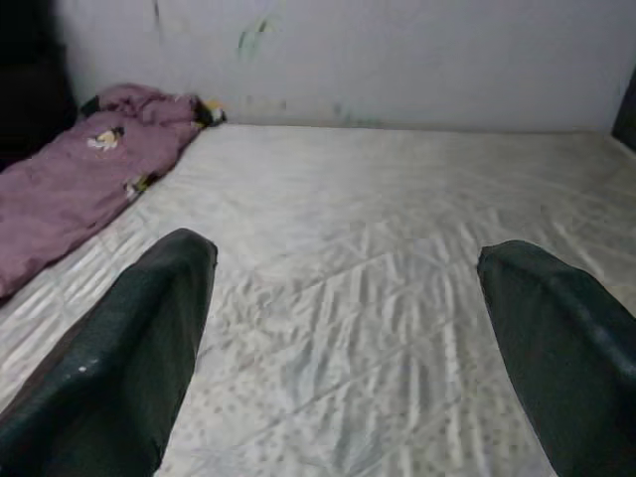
1. Between the spot at pixel (251, 231) and the spot at pixel (267, 210), how far is it in millimetres?
82mm
2. whether the spot at pixel (139, 155) is farther from the viewer than the spot at pixel (267, 210)
Write 1 for yes and 0 for no.
1
3. In terms of depth, which comes first from the camera: the spot at pixel (82, 121) or the spot at pixel (354, 197)?
the spot at pixel (354, 197)
4. please estimate depth for the spot at pixel (251, 231)
Measure in millimetres.
813mm
5. quick q: the spot at pixel (90, 166) under 600mm from the cam? Write 1 for yes and 0 for no.
0
